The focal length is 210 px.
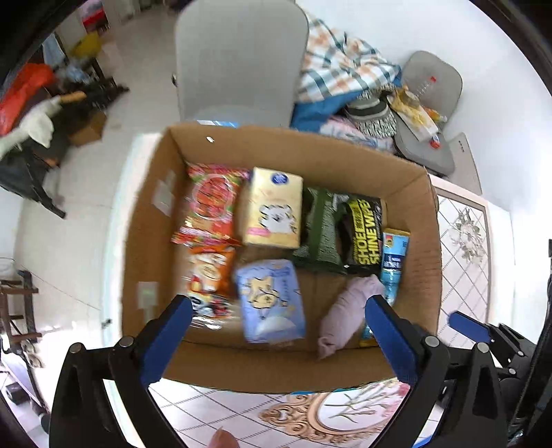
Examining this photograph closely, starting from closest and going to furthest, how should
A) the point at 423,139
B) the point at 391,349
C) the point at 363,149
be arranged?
the point at 391,349
the point at 363,149
the point at 423,139

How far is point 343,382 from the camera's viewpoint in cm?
15.0

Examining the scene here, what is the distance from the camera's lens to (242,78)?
0.49 meters

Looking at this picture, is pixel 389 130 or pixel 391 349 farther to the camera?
pixel 389 130

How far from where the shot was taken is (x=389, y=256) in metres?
0.24

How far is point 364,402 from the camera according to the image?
0.24 m

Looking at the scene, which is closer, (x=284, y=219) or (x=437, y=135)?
(x=284, y=219)

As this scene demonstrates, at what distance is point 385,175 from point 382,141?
0.70 m

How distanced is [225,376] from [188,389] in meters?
0.14

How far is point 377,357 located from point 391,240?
14.8cm

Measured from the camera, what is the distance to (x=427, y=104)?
691 mm

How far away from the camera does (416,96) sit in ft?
2.11

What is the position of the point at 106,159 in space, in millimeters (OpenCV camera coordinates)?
(-1047, -458, 919)

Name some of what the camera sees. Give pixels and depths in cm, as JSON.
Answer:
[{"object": "light blue tube pack", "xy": [393, 261], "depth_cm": 23.6}, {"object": "red snack bag", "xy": [212, 203], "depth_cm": 23.8}, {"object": "green pack", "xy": [318, 230], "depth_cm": 23.1}, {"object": "lilac cloth", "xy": [345, 309], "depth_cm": 22.0}, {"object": "open cardboard box", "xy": [144, 221], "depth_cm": 17.8}, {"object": "grey chair", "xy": [237, 62], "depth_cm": 43.7}]

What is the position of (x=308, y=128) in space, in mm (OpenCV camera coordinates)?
(115, -397, 716)

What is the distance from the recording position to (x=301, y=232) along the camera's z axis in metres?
0.25

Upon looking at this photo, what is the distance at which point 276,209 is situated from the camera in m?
0.23

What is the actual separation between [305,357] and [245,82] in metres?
0.67
